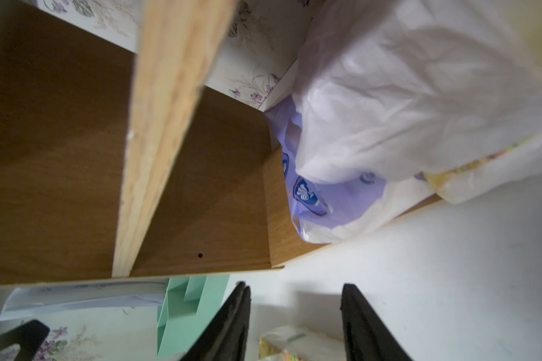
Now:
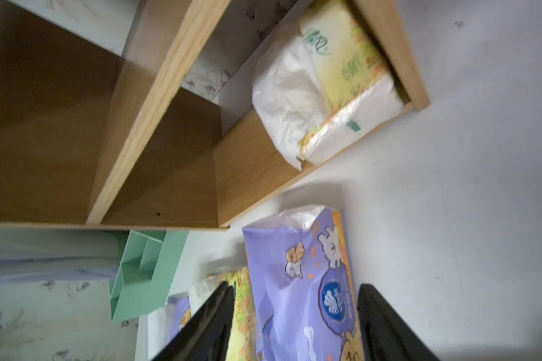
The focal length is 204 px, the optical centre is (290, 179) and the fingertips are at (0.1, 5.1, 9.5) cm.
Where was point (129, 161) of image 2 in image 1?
[140, 216]
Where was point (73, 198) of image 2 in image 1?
[99, 243]
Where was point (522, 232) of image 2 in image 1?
out of view
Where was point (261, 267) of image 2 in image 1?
out of view
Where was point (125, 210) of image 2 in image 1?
[160, 253]
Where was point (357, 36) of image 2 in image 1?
out of view
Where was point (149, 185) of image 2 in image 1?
[189, 218]
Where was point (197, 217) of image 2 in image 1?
[245, 256]
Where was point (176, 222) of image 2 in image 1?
[221, 265]
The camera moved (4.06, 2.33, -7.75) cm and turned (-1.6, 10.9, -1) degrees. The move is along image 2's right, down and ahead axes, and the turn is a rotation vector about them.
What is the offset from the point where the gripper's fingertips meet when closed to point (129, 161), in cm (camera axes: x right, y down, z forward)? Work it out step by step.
Same point in image 1: (140, 216)
Lens distortion: small
Corrected for the turn = (140, 216) rotated by (1.6, -10.9, 1) degrees = (70, 213)
Parallax in x = 70 - 129 = -59 px
Pixels from centre = 70 - 290 = -220 px
Depth = (focal length * move right - pixels from centre * move ahead) / parallax = (204 * 4.06 - (-220) * (-7.75)) / (-59) = (828.24 - 1705) / (-59) = -876.76 / (-59) = 14.9 cm
Right of the camera = (x - centre x) * depth / focal length = (129 - 290) * 14.9 / 204 = -11.8 cm
Down from the camera = (y - centre y) * depth / focal length = (161 - 179) * 14.9 / 204 = -1.3 cm
Offset = (right, down, depth) - fingertips = (-11.8, -1.3, 14.9) - (0.1, 5.1, 9.5) = (-11.9, -6.4, 5.4) cm
Would the fingertips close on that exact spot? no
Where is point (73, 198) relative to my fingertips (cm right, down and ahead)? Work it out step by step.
Same point in image 1: (99, 243)
Lens distortion: small
Corrected for the turn = (99, 243) rotated by (1.6, -10.9, 1) degrees = (10, 247)
Parallax in x = 10 - 73 = -63 px
Pixels from centre = 10 - 290 = -280 px
Depth = (focal length * move right - pixels from centre * move ahead) / parallax = (204 * 4.06 - (-280) * (-7.75)) / (-63) = (828.24 - 2170) / (-63) = -1341.76 / (-63) = 21.3 cm
Right of the camera: about -22.8 cm
Down from the camera: about 1.9 cm
Offset = (right, down, depth) - fingertips = (-22.8, 1.9, 21.3) - (0.1, 5.1, 9.5) = (-22.9, -3.2, 11.8) cm
Would the fingertips close on that exact spot? no
